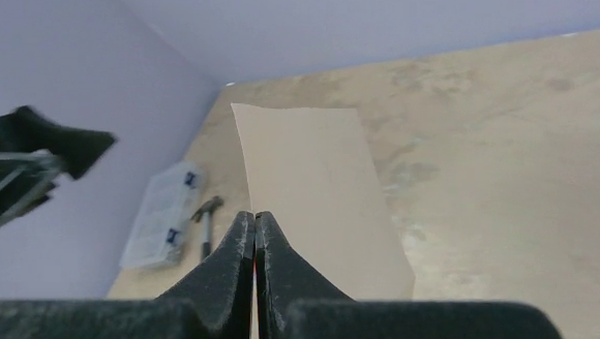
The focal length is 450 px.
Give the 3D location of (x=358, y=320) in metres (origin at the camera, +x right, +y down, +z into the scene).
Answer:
(0.004, 0.011, 0.034)

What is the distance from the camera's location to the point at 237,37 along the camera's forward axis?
0.833m

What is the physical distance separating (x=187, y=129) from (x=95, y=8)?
0.315m

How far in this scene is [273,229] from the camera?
13.6 centimetres

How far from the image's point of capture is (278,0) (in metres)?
0.690

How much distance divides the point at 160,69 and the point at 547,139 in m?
0.768

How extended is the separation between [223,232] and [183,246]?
0.315 ft

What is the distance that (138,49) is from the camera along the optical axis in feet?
3.048

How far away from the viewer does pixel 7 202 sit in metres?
0.367

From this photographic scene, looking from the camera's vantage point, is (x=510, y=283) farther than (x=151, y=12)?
No

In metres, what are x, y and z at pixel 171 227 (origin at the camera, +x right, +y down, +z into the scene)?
(-0.224, 0.101, 0.762)

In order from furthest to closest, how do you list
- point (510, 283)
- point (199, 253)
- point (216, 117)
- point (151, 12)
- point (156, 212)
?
point (216, 117) > point (151, 12) > point (156, 212) > point (199, 253) > point (510, 283)

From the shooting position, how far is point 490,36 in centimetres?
57.1

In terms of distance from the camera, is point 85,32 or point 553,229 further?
point 85,32

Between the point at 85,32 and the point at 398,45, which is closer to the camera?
the point at 398,45

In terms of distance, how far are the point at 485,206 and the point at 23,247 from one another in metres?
0.790

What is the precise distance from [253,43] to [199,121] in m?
0.282

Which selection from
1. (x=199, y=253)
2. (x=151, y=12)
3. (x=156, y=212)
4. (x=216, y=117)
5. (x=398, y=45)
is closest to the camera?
(x=398, y=45)

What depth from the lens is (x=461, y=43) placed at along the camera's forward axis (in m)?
0.600

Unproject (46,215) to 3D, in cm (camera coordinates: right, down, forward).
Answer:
(-49.1, 8.9, 82.4)

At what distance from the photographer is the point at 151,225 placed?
0.811 meters

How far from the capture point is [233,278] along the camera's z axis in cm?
9.4

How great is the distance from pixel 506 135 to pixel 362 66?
28.8cm
